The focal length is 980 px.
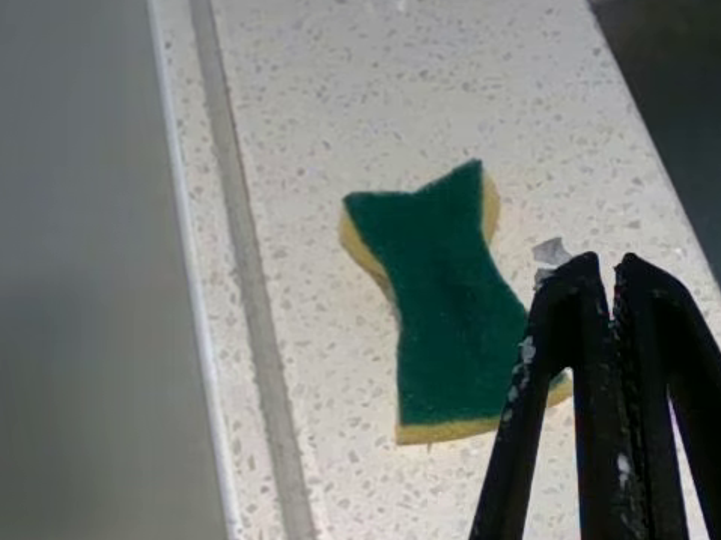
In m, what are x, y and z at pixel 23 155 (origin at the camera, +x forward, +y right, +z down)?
(0.255, -0.079, -0.027)

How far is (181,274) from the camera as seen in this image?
35.2cm

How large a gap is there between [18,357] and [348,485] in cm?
15.6

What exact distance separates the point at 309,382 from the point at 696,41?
46.3cm

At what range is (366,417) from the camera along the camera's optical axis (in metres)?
0.363

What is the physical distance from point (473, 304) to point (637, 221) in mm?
78

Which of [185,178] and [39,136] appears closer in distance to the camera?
[39,136]

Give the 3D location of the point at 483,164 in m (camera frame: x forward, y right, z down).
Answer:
(0.414, 0.053, -0.044)

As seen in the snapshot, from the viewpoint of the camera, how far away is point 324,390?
37.3cm

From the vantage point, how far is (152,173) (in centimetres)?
35.7

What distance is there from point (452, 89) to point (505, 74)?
2.5 centimetres

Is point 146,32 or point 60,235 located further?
point 146,32

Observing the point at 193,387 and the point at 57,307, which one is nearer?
the point at 57,307

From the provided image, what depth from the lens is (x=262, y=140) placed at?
439mm

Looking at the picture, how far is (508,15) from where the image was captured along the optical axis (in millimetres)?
457

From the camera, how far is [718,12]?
2.321 ft

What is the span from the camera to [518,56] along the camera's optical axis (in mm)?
443

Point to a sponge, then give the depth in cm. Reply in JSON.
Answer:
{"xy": [450, 309], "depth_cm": 37.1}
